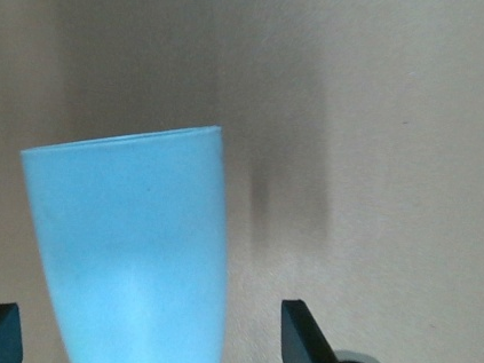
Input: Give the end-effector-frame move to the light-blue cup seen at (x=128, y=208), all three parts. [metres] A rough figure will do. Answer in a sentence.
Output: For the jaws to reach the light-blue cup seen at (x=128, y=208), they need to travel 0.01 m left, 0.04 m up and 0.02 m back.
